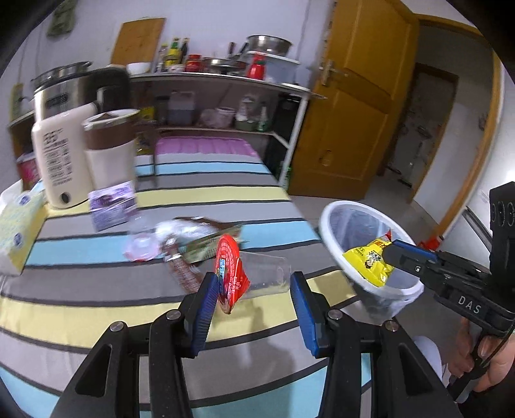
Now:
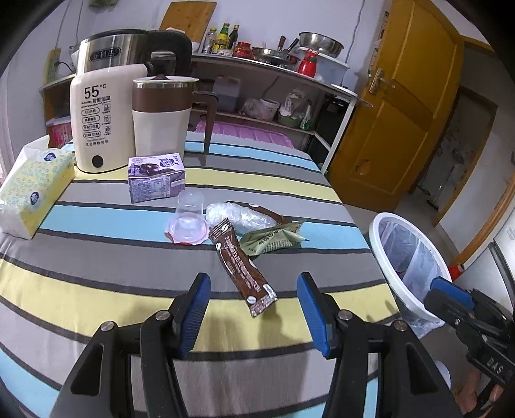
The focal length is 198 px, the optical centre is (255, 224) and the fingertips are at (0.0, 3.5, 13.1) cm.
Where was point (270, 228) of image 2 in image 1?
[209, 236]
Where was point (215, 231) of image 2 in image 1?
[164, 245]
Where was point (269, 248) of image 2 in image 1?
[211, 254]
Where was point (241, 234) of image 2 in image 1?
[185, 245]
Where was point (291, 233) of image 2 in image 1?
[231, 237]
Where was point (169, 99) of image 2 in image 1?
[114, 135]
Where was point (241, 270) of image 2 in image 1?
[187, 276]
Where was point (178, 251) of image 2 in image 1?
[136, 267]
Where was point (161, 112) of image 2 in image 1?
[109, 148]
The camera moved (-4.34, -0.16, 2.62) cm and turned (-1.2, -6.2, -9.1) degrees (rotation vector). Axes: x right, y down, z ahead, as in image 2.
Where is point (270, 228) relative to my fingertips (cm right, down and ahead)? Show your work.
Same point in image 1: (209, 236)
Lens distortion: small
Without the rotation = (209, 236) rotated by (1.2, 6.2, 9.1) degrees = (230, 226)
Parallax in x = 230 - 270 = -40 px
Pixels from centre = 230 - 255 = -25 px
Depth = (focal length * move right - pixels from centre * move ahead) / parallax = (198 * (-4.34) - (-25) * 2.62) / (-40) = (-859.32 - (-65.5)) / (-40) = -793.82 / (-40) = 19.8 cm
Right of the camera = (x - centre x) * depth / focal length = (270 - 255) * 19.8 / 198 = 1.5 cm
Down from the camera = (y - centre y) * depth / focal length = (228 - 224) * 19.8 / 198 = 0.4 cm
From the fingertips = (right, down, depth) - fingertips = (1.5, 0.4, 19.8) - (0.0, 3.5, 13.1) = (1.5, -3.1, 6.7) cm
Between the fingers? no
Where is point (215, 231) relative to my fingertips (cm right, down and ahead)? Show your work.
Same point in image 1: (164, 245)
Lens distortion: too large to triangulate
Depth ≈ 19.3 cm
Right of the camera = (x - centre x) * depth / focal length = (215 - 255) * 19.3 / 198 = -3.9 cm
Down from the camera = (y - centre y) * depth / focal length = (231 - 224) * 19.3 / 198 = 0.7 cm
From the fingertips = (right, down, depth) - fingertips = (-3.9, 0.7, 19.3) - (0.0, 3.5, 13.1) = (-3.9, -2.8, 6.2) cm
Between the fingers? no
